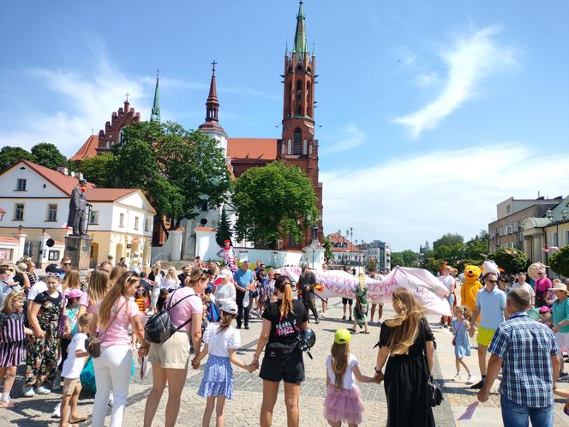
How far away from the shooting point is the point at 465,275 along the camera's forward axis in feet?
32.0

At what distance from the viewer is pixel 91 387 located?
6547mm

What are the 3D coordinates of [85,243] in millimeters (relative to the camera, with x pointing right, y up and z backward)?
(-9389, -1393, -20547)

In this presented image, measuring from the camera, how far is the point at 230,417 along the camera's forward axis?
575 cm

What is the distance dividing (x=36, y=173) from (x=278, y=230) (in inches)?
1052

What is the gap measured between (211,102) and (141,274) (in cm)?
5991

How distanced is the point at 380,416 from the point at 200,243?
49239mm

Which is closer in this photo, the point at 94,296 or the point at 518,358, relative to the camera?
the point at 518,358

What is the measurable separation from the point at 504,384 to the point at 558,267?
2859cm

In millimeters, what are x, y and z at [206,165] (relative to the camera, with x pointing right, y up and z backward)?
(-9277, 5689, -52156)

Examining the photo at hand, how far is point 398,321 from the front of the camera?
13.3ft

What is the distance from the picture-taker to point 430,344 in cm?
413

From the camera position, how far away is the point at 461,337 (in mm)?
8016

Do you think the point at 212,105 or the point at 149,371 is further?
the point at 212,105

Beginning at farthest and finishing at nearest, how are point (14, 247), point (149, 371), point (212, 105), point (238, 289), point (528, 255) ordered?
point (212, 105) → point (528, 255) → point (14, 247) → point (238, 289) → point (149, 371)

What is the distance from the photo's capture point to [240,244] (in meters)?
69.1

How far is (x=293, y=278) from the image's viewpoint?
1691 cm

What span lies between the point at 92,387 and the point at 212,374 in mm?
2685

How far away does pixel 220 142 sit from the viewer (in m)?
68.6

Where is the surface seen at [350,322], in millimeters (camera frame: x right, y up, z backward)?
(2396, -3941, -15727)

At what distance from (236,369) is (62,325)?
336 centimetres

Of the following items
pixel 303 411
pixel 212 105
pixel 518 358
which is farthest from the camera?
pixel 212 105
